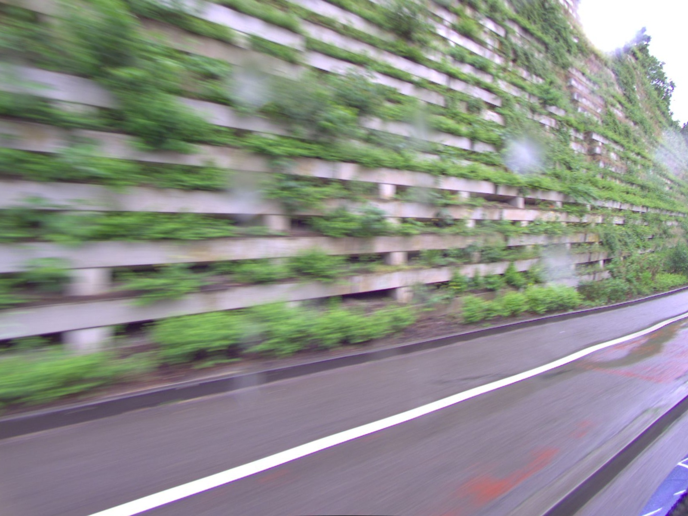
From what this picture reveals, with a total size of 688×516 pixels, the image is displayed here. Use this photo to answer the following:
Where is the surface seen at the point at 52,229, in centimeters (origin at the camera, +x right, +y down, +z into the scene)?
(-283, -27, 418)

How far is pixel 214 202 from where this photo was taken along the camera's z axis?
5.48 meters

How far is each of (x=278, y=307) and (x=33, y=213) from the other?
8.84 ft

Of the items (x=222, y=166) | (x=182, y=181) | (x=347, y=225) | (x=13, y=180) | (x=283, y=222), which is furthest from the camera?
(x=347, y=225)

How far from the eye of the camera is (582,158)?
1545 cm

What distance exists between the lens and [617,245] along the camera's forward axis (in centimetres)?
1419

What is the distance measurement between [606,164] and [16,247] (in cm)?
1949

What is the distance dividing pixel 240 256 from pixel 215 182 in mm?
948

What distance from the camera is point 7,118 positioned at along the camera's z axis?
4.21 m

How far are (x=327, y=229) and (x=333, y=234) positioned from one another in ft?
0.43

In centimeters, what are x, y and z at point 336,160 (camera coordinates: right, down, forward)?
(-13, -150, 680)

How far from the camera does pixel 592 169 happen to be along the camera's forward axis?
15622 mm

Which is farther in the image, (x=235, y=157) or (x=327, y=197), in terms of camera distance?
(x=327, y=197)

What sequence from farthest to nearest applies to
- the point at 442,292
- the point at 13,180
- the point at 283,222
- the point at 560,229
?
the point at 560,229
the point at 442,292
the point at 283,222
the point at 13,180

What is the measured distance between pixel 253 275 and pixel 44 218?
2.33 metres

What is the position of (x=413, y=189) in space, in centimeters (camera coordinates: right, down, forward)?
(129, -123, 793)

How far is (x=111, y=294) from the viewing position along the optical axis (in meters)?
4.57

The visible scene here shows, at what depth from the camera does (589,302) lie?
10280 mm

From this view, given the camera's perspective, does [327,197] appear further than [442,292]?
No

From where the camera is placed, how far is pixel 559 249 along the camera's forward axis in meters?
11.3

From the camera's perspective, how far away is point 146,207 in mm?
4919

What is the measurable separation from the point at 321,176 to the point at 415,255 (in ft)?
8.64

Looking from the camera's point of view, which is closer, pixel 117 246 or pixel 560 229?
pixel 117 246
